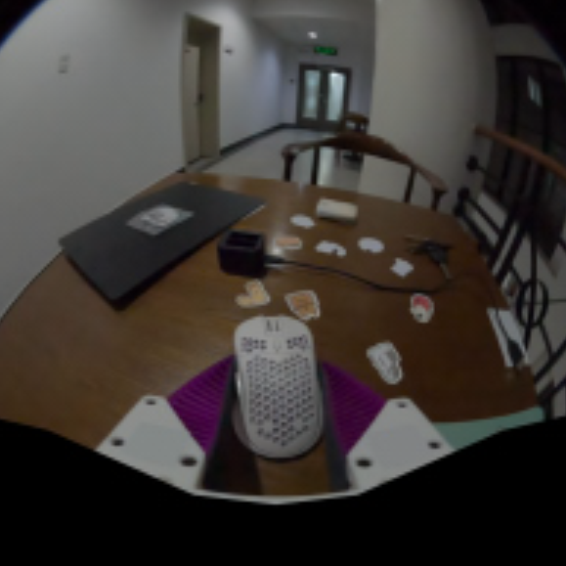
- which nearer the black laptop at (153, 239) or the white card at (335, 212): The black laptop
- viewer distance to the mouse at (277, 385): 14.0 cm
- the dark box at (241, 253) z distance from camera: 28.6 cm
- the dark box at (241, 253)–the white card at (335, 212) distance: 20.4 cm
